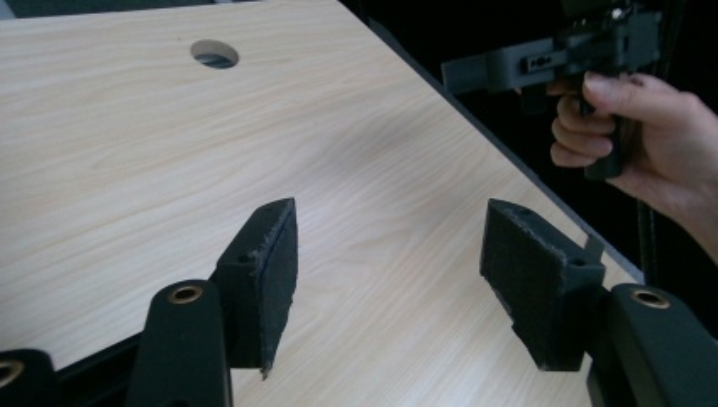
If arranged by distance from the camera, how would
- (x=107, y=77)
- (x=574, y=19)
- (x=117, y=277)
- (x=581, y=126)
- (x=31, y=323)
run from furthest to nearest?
(x=107, y=77)
(x=574, y=19)
(x=581, y=126)
(x=117, y=277)
(x=31, y=323)

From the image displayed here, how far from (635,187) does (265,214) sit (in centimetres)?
30.2

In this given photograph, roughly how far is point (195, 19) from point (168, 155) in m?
0.205

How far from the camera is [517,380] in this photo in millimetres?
302

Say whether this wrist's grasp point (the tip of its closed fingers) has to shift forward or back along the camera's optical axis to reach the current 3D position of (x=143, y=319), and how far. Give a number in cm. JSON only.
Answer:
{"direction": "forward", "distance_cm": 11.8}

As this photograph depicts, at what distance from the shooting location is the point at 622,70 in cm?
21.9

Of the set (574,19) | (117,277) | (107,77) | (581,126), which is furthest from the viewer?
(107,77)

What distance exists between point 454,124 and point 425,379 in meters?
0.323

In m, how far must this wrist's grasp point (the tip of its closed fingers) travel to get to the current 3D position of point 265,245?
0.048

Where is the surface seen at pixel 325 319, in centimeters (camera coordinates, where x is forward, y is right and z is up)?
(27.5, -2.5, -8.6)

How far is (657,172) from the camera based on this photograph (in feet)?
0.879

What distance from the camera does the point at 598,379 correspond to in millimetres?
67

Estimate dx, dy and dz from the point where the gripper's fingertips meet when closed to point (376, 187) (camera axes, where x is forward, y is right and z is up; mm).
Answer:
(255, 8, 24)

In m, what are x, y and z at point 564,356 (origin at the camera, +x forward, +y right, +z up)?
(0.073, 0.041, -0.031)

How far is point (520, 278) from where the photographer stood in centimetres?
8.2

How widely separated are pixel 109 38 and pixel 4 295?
25.9cm

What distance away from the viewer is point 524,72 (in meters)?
0.211

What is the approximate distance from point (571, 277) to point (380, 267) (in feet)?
0.832

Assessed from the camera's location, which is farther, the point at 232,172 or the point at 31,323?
the point at 232,172

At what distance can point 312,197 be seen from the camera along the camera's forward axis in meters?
0.333

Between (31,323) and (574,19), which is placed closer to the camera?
(31,323)

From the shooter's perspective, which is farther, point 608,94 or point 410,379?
point 410,379

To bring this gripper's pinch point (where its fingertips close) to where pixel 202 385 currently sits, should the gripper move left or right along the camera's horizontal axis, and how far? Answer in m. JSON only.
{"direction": "left", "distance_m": 0.030}

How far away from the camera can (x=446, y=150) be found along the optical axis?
17.50 inches

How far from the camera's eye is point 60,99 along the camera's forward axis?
11.78 inches

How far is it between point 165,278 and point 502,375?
270 millimetres

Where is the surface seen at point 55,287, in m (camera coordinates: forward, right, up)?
(0.225, -0.188, -0.052)
